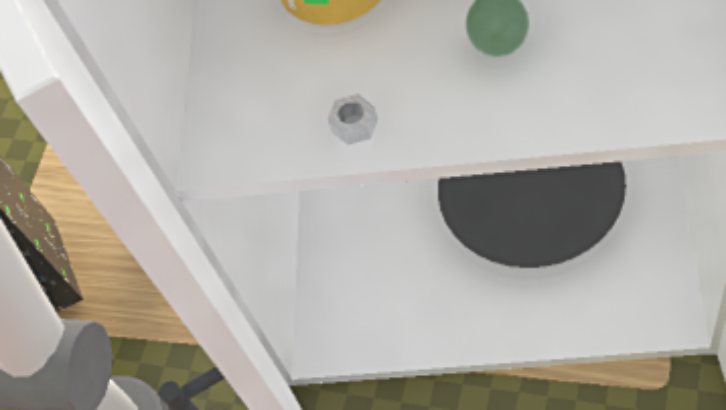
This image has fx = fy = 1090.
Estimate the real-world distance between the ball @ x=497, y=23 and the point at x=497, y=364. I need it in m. roughly 0.349 m
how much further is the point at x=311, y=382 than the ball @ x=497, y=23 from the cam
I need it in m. roughly 0.281 m
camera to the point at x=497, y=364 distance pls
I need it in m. roughly 0.907 m
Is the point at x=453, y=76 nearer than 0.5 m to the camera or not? no
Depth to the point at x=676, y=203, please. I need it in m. roughly 0.954 m
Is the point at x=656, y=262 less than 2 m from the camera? yes
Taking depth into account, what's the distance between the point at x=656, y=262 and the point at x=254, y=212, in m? roughly 0.347 m
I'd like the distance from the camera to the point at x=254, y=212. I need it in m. roughly 0.862 m
